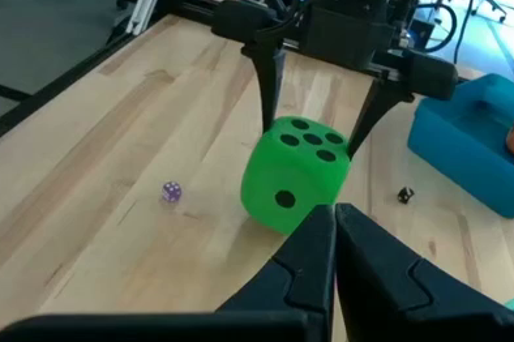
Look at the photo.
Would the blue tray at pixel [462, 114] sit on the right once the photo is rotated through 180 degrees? no
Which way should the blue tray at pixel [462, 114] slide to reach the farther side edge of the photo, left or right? left
